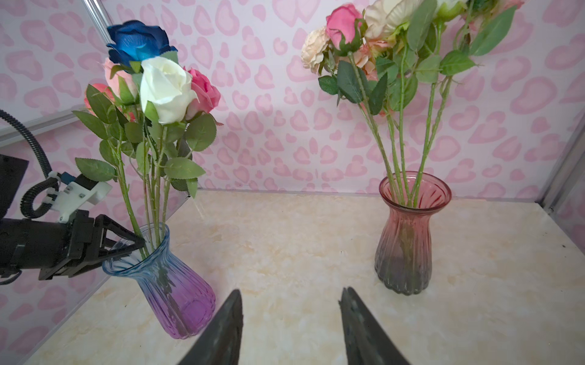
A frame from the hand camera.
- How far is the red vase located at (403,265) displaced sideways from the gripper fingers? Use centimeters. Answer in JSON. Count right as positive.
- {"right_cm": 20.9}
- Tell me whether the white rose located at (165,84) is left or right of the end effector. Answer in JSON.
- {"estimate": "left"}
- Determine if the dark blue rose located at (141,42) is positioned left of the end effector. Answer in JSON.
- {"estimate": true}
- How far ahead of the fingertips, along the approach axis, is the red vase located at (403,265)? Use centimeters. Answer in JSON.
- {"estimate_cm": 20.6}
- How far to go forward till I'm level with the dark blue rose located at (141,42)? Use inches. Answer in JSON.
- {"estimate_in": 8.9}
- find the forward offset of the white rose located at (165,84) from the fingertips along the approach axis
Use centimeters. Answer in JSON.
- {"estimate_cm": 15.0}
